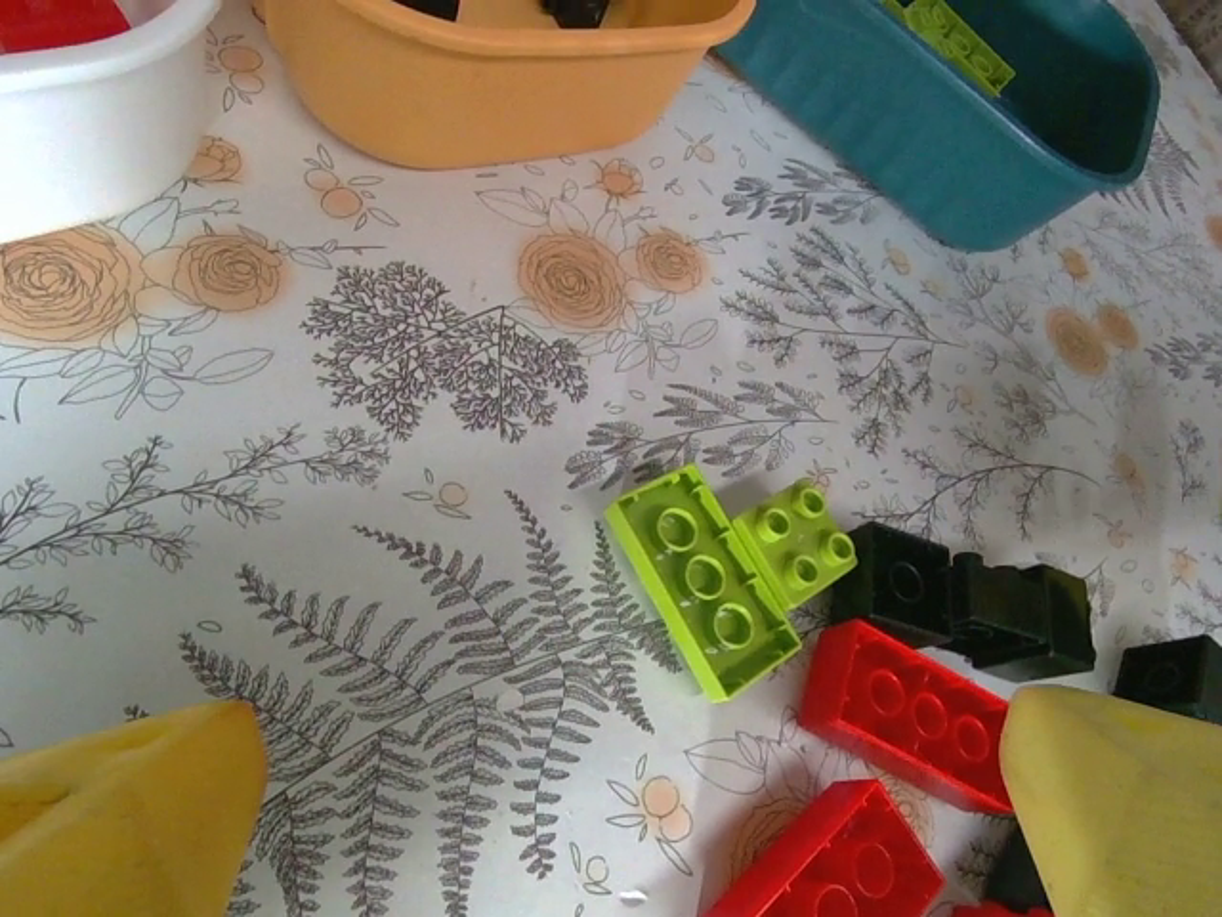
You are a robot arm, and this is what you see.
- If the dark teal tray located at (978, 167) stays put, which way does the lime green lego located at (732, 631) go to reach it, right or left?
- Right.
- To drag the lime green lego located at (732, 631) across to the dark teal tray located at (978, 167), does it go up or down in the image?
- Up.
